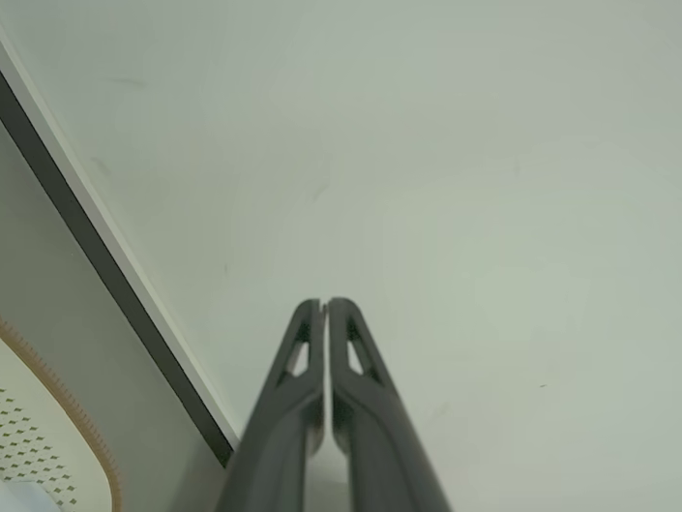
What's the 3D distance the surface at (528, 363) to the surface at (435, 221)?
280 mm.

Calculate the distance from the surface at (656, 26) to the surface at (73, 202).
760 mm.

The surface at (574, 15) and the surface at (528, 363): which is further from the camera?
The surface at (528, 363).

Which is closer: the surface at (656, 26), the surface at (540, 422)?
The surface at (656, 26).

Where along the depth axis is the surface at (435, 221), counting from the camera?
640 mm.

